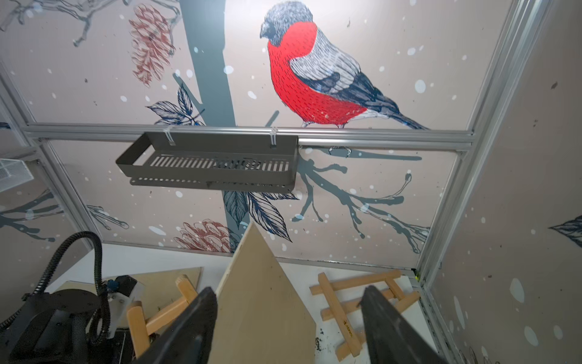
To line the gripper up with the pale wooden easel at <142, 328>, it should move 23.5 cm left and 25.3 cm down.
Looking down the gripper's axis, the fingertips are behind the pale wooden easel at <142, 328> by 12.7 cm.
